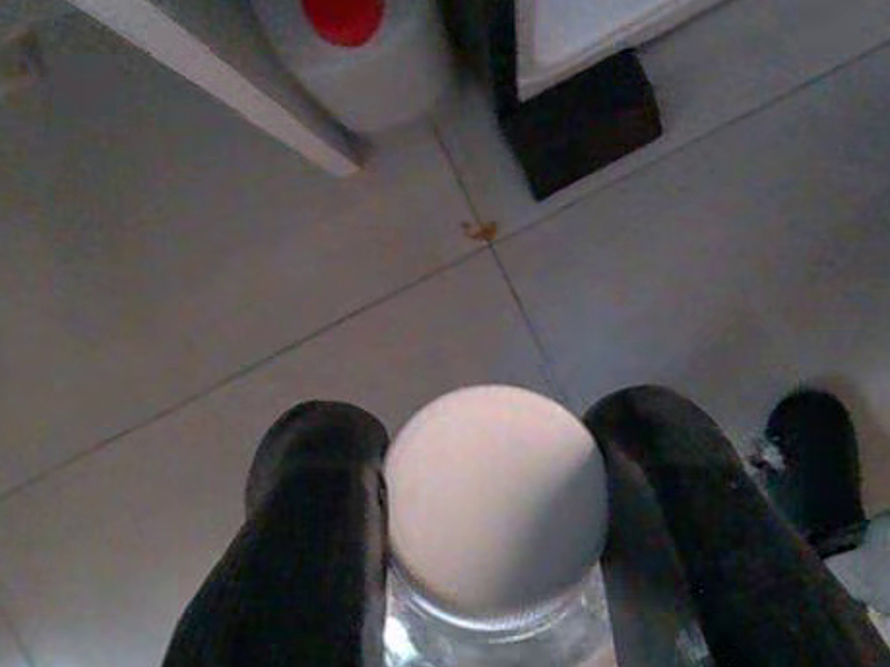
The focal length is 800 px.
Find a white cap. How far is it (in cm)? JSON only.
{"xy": [497, 487], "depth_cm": 8.7}
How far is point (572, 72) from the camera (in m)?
0.582
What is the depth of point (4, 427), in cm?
70.0
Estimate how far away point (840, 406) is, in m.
0.622
